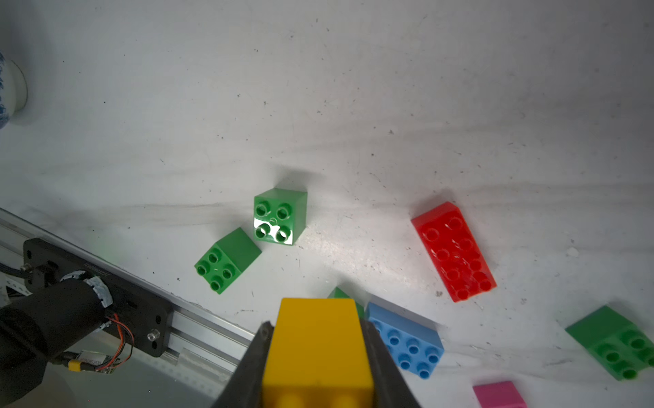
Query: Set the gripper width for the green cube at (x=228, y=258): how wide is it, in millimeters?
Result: It measures about 31 mm.
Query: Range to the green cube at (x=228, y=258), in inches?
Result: About 7.2 in.
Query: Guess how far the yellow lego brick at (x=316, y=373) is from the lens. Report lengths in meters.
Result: The yellow lego brick at (x=316, y=373) sits about 0.067 m away.
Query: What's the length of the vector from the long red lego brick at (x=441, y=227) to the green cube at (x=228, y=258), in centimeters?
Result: I'd say 16.2 cm.
